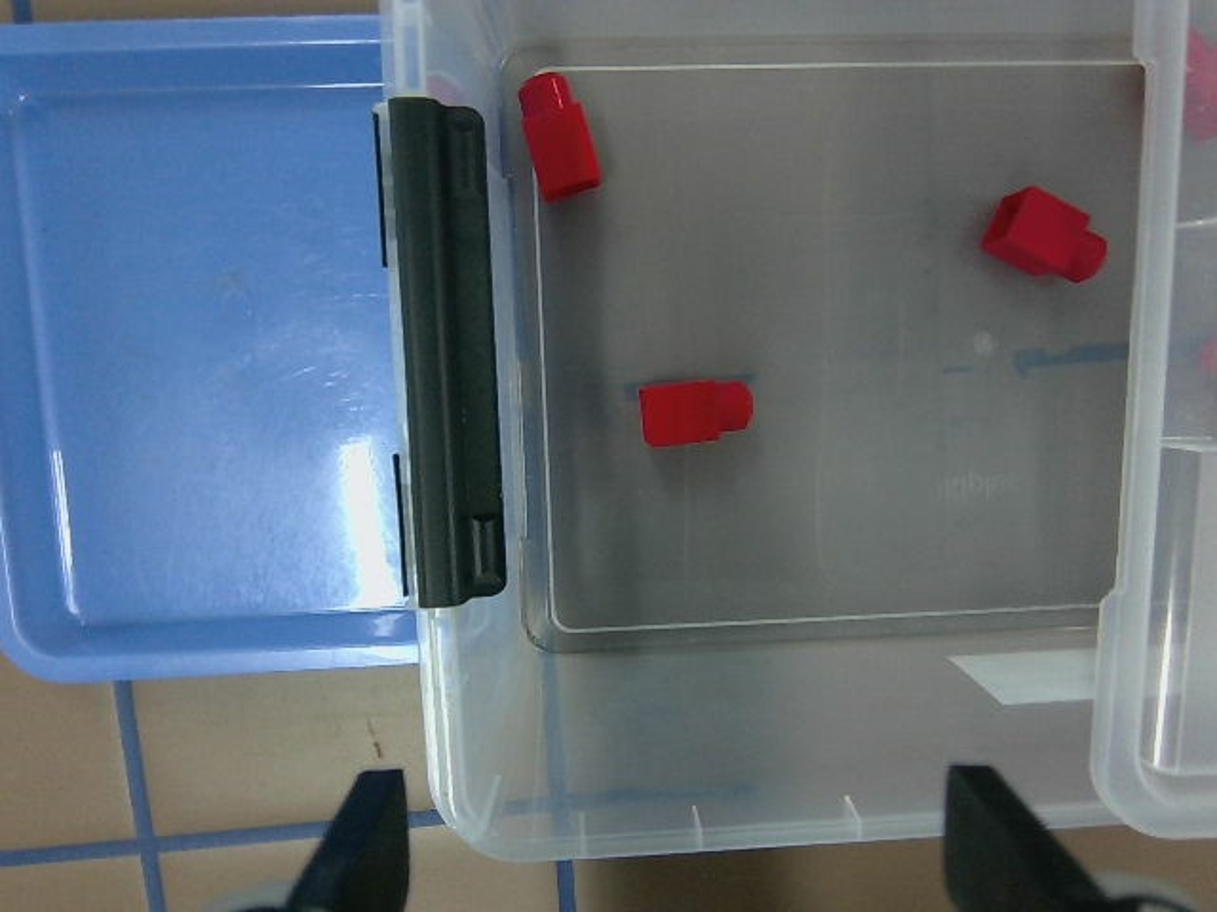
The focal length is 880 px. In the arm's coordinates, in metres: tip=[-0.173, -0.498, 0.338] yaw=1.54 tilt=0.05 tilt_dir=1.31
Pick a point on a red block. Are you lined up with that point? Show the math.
Red block: at (1037, 232)
Where the gripper would land: (607, 492)
Error right in the image ≈ 0.225 m
Error up in the image ≈ 0.139 m
Image right, in the arm's axes = (cos(yaw), sin(yaw)) = (cos(1.54), sin(1.54)) = (0.031, 1.000)
Image up, in the arm's axes = (-sin(yaw), cos(yaw)) = (-1.000, 0.031)
Move = error right * image right + error up * image up = 0.225 * (0.031, 1.000) + 0.139 * (-1.000, 0.031) = (-0.132, 0.229) m
New position = tip + move = (-0.173, -0.498) + (-0.132, 0.229) = (-0.305, -0.269) m
Length of the move = sqrt((-0.132)^2 + 0.229^2) = 0.264 m
Lined up (within 0.02 m)? 0.264 >= 0.02, so no
